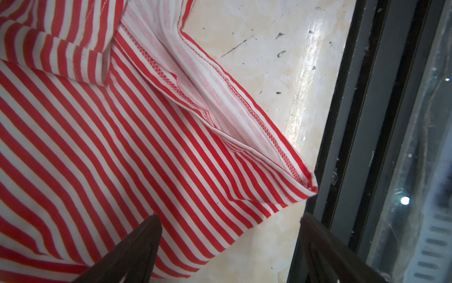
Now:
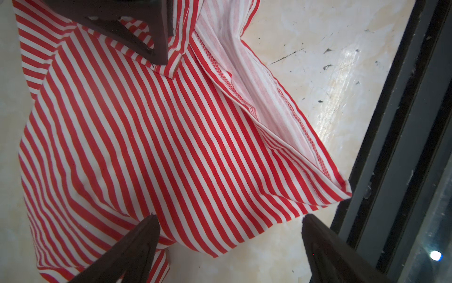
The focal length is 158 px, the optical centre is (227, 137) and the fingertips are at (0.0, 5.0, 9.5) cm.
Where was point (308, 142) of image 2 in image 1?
[269, 140]
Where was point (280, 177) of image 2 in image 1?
[246, 180]
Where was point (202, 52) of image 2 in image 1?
[136, 51]
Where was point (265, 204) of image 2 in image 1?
[234, 210]
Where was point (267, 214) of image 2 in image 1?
[237, 221]
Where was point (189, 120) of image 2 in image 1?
[135, 134]
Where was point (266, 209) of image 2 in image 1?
[235, 215]
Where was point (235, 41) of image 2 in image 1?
[168, 37]
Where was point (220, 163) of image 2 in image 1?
[179, 177]
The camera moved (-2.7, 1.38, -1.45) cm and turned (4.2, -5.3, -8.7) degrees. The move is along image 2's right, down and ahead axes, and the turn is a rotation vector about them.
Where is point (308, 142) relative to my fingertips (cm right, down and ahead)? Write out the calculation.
Same point in image 1: (269, 140)
Lens distortion: small
Corrected for the turn = (269, 140) rotated by (-4.2, 5.3, 8.7) degrees = (283, 160)
Parallax in x = 283 - 308 = -25 px
Pixels from centre = 283 - 227 = 56 px
Depth = (focal length * move right - pixels from centre * move ahead) / parallax = (158 * (-2.7) - 56 * (-1.45)) / (-25) = (-426.6 - (-81.2)) / (-25) = -345.4 / (-25) = 13.8 cm
Right of the camera = (x - centre x) * depth / focal length = (308 - 227) * 13.8 / 158 = 7.1 cm
Down from the camera = (y - centre y) * depth / focal length = (142 - 137) * 13.8 / 158 = 0.4 cm
From the fingertips = (right, down, depth) - fingertips = (7.1, 0.4, 13.8) - (0.0, 5.0, 9.5) = (7.1, -4.6, 4.3) cm
Would closing now pinch that exact spot? no
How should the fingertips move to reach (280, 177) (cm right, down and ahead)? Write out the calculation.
Same point in image 1: (246, 180)
Lens distortion: small
Corrected for the turn = (246, 180) rotated by (-4.2, 5.3, 8.7) degrees = (254, 197)
Parallax in x = 254 - 280 = -26 px
Pixels from centre = 254 - 227 = 27 px
Depth = (focal length * move right - pixels from centre * move ahead) / parallax = (158 * (-2.7) - 27 * (-1.45)) / (-26) = (-426.6 - (-39.15)) / (-26) = -387.45 / (-26) = 14.9 cm
Right of the camera: about 5.0 cm
Down from the camera: about 3.5 cm
From the fingertips = (right, down, depth) - fingertips = (5.0, 3.5, 14.9) - (0.0, 5.0, 9.5) = (5.0, -1.5, 5.4) cm
Would closing now pinch that exact spot? no
